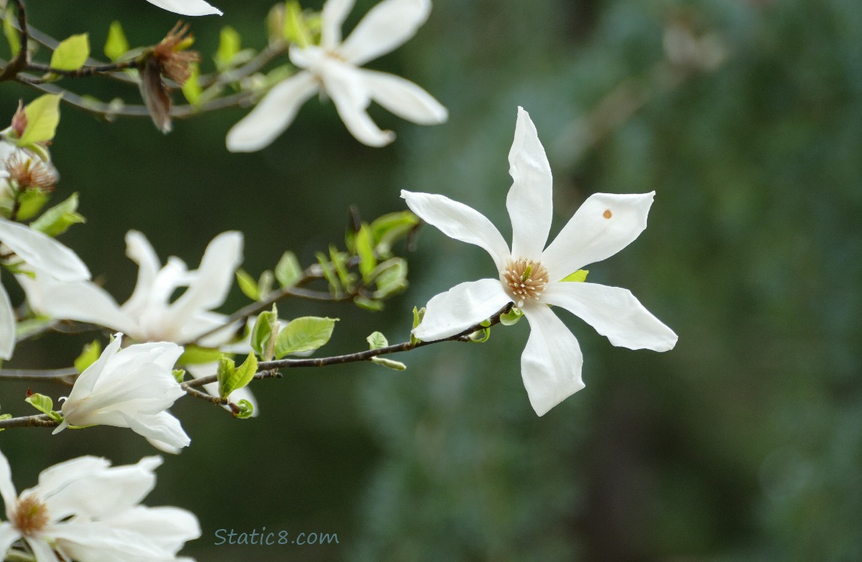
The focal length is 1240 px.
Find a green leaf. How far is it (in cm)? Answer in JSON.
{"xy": [304, 336], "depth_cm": 42.3}
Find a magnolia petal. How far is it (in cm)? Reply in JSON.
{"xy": [528, 189], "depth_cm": 41.2}
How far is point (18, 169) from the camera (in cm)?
42.0
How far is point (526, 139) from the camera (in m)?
0.405
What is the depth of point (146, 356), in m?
0.377
